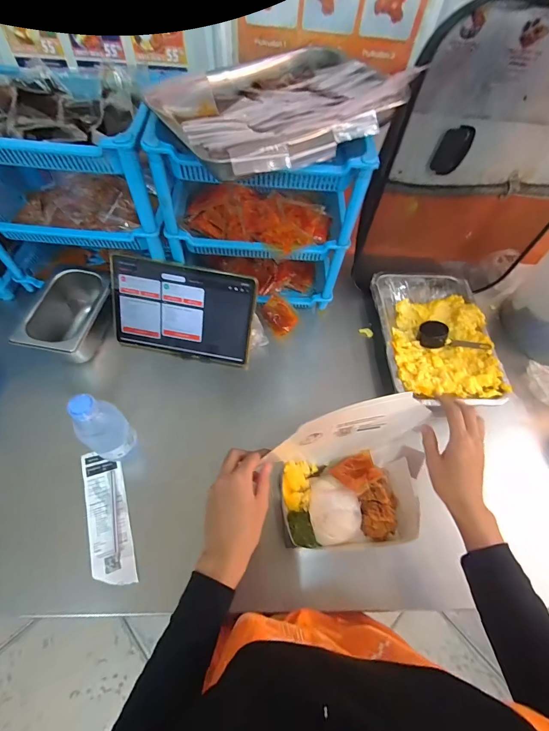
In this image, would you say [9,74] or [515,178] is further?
[515,178]

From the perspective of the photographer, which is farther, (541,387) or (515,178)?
(515,178)

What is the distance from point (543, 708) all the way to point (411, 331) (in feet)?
1.760

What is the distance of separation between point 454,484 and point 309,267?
1.698 feet

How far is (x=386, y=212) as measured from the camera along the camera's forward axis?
32.63 inches

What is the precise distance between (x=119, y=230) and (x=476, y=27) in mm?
621

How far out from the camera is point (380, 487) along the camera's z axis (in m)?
0.512

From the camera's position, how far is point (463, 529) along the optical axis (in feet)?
1.359

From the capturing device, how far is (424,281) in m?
0.731

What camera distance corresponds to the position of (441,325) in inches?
26.04

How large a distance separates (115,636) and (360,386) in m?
1.128

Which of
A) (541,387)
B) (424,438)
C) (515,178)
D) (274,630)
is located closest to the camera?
(274,630)

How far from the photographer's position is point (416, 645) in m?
1.099

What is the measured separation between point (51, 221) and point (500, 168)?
852 mm

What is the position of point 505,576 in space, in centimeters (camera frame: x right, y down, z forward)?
(26.6, 24.4, 39.0)

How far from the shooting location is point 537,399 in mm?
659

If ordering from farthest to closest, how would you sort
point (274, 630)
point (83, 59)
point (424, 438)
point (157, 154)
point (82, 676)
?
point (82, 676)
point (83, 59)
point (424, 438)
point (157, 154)
point (274, 630)

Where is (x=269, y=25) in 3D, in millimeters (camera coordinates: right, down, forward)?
(-7, -517, 516)

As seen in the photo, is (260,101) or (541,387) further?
(541,387)

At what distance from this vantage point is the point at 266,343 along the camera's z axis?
67.0 centimetres

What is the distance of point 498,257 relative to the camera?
0.790 meters

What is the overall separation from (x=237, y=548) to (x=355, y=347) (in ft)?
1.585

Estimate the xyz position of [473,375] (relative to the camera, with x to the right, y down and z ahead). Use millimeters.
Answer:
(357, 18, 609)
